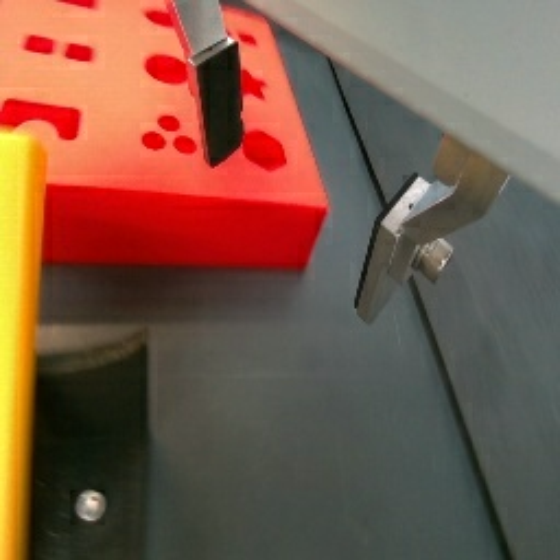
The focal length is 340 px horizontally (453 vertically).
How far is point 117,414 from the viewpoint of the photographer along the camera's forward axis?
0.158 m

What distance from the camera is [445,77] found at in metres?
0.064

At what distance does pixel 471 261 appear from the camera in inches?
10.70

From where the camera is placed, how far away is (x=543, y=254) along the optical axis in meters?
0.244

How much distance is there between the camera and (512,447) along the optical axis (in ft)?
0.705

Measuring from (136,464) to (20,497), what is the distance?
0.056m

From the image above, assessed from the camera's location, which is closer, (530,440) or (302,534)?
(302,534)

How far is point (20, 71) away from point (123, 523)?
21.7 cm

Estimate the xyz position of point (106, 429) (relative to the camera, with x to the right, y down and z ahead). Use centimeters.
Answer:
(-8.2, 5.5, 16.5)

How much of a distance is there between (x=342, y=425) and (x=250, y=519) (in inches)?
2.87

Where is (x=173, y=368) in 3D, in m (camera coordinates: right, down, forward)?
(-0.060, 0.040, 0.204)

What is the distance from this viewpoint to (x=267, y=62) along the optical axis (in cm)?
32.3

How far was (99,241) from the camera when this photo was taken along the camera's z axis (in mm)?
212

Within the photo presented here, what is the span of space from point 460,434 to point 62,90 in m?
0.321

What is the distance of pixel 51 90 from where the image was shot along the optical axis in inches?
8.56

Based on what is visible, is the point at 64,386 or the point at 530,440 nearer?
the point at 64,386

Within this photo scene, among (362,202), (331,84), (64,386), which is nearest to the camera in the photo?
(64,386)

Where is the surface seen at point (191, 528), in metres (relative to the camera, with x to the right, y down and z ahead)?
(-0.040, 0.092, 0.167)

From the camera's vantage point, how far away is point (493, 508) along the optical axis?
0.211 metres

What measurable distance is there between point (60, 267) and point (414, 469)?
0.245 meters

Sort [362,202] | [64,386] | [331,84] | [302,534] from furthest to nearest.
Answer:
[331,84]
[362,202]
[302,534]
[64,386]

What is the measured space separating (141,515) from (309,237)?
0.167 m
